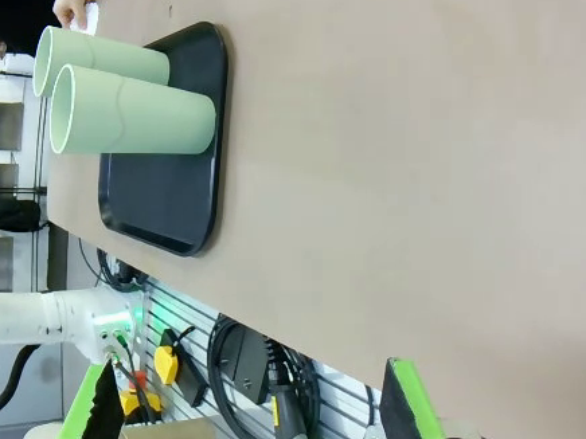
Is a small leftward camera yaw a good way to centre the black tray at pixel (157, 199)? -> yes
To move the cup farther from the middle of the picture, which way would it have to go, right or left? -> left
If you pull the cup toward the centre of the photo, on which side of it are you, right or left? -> right
